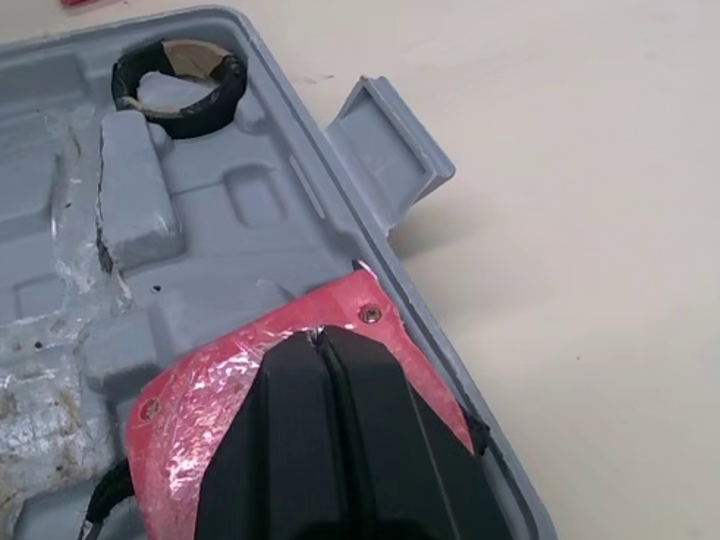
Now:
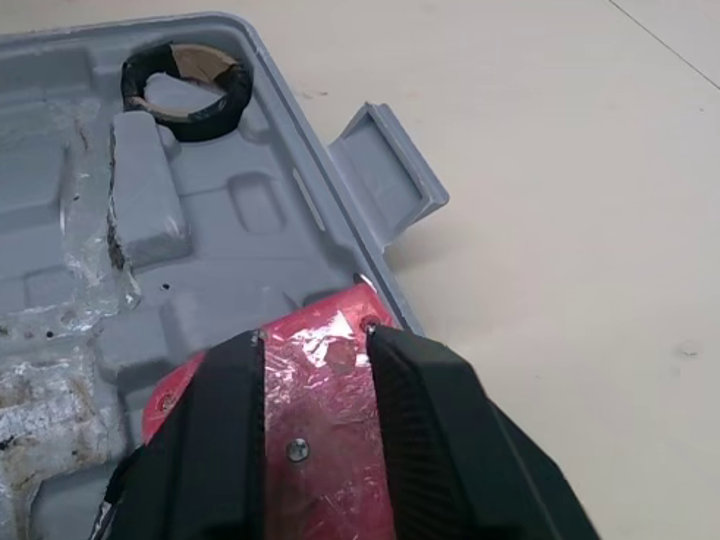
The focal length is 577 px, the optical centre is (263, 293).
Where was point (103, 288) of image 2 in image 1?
[94, 294]
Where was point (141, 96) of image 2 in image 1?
[133, 96]
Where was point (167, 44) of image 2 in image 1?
[159, 42]
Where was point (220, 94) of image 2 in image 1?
[213, 87]
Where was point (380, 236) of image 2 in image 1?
[383, 219]
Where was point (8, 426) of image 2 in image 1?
out of view
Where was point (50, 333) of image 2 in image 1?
[39, 344]
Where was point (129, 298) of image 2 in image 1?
[120, 303]
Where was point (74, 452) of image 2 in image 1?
[58, 468]
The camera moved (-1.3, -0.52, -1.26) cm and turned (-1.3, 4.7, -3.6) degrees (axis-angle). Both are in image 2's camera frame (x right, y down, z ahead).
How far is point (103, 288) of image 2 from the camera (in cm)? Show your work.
In image 1: (94, 294)
Lens distortion: small
Without the rotation = (94, 294) rotated by (1.3, -4.7, 3.6) degrees = (42, 268)
Disparity in x = 42 - 103 = -61 px
Pixels from centre = 42 - 263 = -221 px
Depth = (focal length × move right - pixels from centre × move ahead) / disparity = (577 × (-1.3) - (-221) × (-1.26)) / (-61) = (-750.1 - 278.46) / (-61) = -1028.56 / (-61) = 16.9 cm
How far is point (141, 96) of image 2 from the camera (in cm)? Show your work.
In image 1: (133, 96)
Lens distortion: small
Without the rotation = (133, 96) rotated by (1.3, -4.7, 3.6) degrees = (94, 67)
Disparity in x = 94 - 141 = -47 px
Pixels from centre = 94 - 263 = -169 px
Depth = (focal length × move right - pixels from centre × move ahead) / disparity = (577 × (-1.3) - (-169) × (-1.26)) / (-47) = (-750.1 - 212.94) / (-47) = -963.04 / (-47) = 20.5 cm
